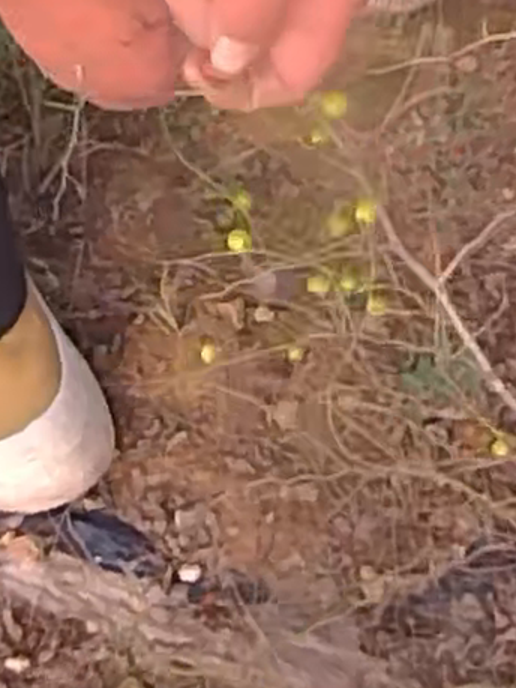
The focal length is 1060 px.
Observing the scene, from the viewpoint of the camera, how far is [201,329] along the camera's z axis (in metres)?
0.72

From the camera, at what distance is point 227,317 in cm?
72.6

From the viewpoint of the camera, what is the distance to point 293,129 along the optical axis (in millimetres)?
800

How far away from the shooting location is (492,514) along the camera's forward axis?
0.64 meters

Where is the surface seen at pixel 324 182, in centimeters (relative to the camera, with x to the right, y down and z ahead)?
(4.9, -11.8, 79.1)

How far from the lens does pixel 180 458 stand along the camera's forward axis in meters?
0.68

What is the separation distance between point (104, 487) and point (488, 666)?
0.843 feet

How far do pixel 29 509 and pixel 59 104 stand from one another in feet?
0.99

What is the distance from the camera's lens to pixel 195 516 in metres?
0.66

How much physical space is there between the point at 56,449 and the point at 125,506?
6.1 cm

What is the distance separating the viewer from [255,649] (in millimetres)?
612

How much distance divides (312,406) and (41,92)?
0.31m

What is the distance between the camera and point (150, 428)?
0.69 m

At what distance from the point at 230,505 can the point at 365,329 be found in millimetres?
149

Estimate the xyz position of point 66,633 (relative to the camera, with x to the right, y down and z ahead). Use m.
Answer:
(-0.116, 0.175, 0.634)

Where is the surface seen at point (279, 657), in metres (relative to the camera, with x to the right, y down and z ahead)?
(0.013, 0.182, 0.609)

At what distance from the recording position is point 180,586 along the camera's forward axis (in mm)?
635

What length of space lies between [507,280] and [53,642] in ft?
1.24
